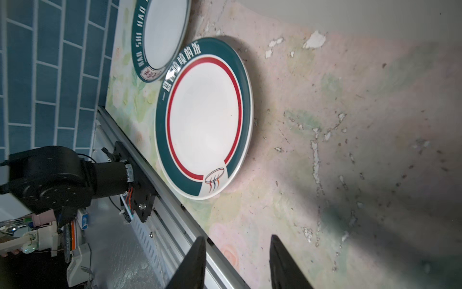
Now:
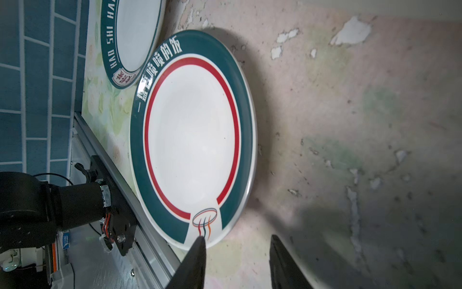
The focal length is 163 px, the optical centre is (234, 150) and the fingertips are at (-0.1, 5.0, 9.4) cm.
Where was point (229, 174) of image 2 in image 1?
[233, 141]
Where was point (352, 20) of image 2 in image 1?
[315, 32]
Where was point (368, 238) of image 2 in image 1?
[323, 172]
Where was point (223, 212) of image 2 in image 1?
[228, 168]
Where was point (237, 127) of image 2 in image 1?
[240, 106]
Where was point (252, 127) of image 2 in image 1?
[251, 105]
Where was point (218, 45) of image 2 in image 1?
[228, 48]
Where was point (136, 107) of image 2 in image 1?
[161, 96]
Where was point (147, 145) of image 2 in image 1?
[169, 127]
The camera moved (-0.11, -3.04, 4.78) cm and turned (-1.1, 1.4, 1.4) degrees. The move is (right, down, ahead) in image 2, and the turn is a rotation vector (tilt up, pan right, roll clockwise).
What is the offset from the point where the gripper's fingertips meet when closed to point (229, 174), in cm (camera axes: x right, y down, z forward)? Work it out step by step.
Match in image 1: (233, 141)
Lens distortion: small
Corrected for the turn = (233, 141) rotated by (1.1, -1.4, -1.4) degrees = (229, 138)
Shift in y = 138 − 174 = -36 px
Pixels from centre = 138 − 150 = -12 px
Depth = (focal length × move down − pixels from centre × move ahead) / shift = (163 × (-3.04) − (-12) × 4.78) / (-36) = (-495.52 − (-57.36)) / (-36) = -438.16 / (-36) = 12.2 cm
Right of the camera = (x − centre x) × depth / focal length = (229 − 234) × 12.2 / 163 = -0.4 cm
Down from the camera = (y − centre y) × depth / focal length = (174 − 150) × 12.2 / 163 = 1.8 cm
Offset = (right, down, depth) − fingertips = (-0.4, 1.8, 12.2) − (-0.1, 5.0, 9.4) = (-0.3, -3.2, 2.8) cm
Would closing now pinch that exact spot? no
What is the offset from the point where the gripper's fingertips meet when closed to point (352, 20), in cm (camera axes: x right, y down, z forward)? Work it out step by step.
Match in image 1: (315, 32)
Lens distortion: small
Corrected for the turn = (315, 32) rotated by (1.1, -1.4, -1.4) degrees = (308, 27)
Shift in x = 308 − 352 = -44 px
Pixels from centre = 308 − 234 = 74 px
Depth = (focal length × move right − pixels from centre × move ahead) / shift = (163 × (-0.11) − 74 × 4.78) / (-44) = (-17.93 − 353.72) / (-44) = -371.65 / (-44) = 8.4 cm
Right of the camera ≈ 6.1 cm
Down from the camera ≈ -6.4 cm
Offset = (right, down, depth) − fingertips = (6.1, -6.4, 8.4) − (-0.1, 5.0, 9.4) = (6.2, -11.4, -1.0) cm
Would closing now pinch that exact spot? no
